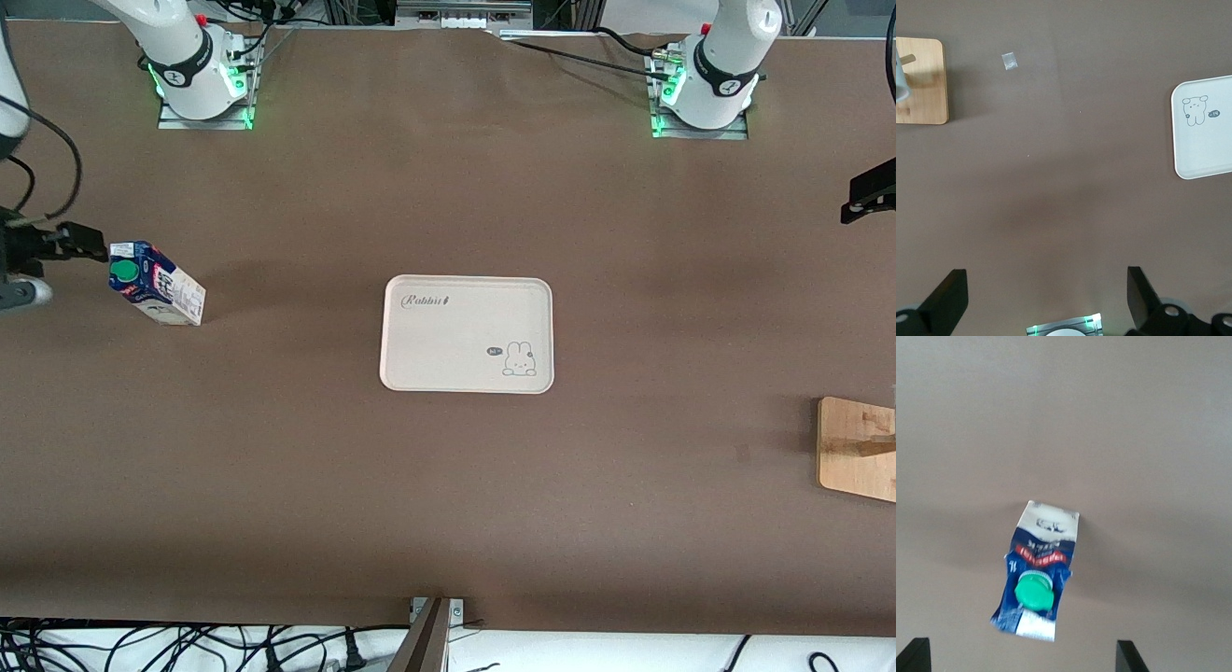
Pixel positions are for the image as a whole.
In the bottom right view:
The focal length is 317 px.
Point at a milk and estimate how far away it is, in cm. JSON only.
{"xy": [1038, 580], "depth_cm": 26.6}
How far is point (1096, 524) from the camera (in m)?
0.451
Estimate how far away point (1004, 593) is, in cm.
28.2
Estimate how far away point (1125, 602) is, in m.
0.490
